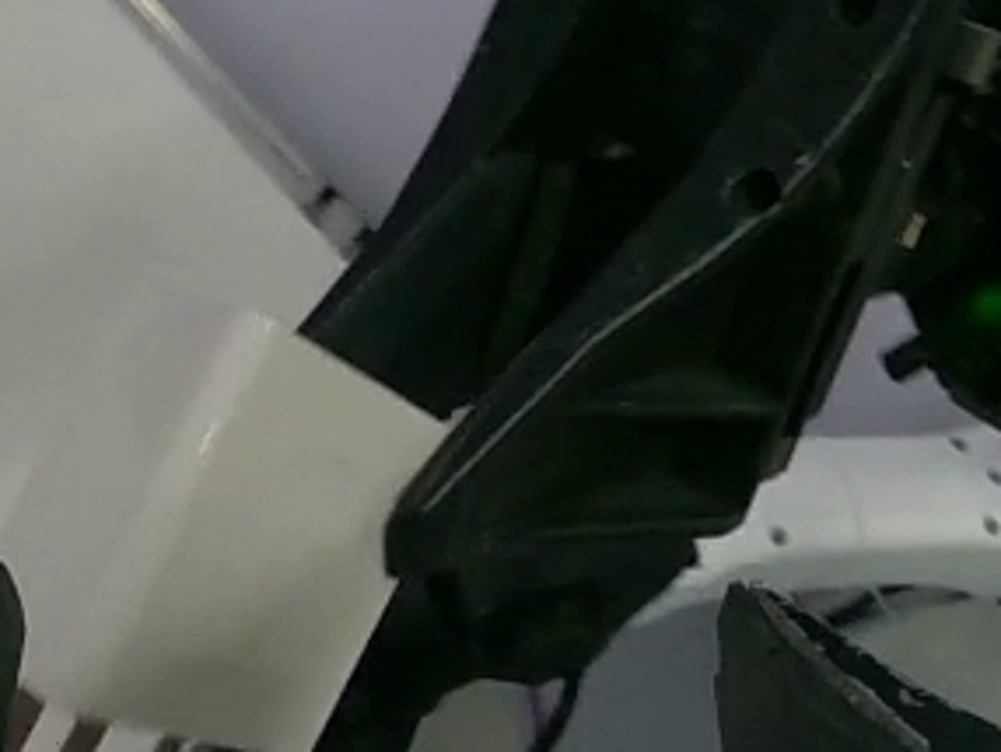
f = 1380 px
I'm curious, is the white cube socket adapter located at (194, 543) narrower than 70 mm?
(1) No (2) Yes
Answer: 2
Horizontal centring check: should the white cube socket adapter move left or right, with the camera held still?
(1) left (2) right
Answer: 2
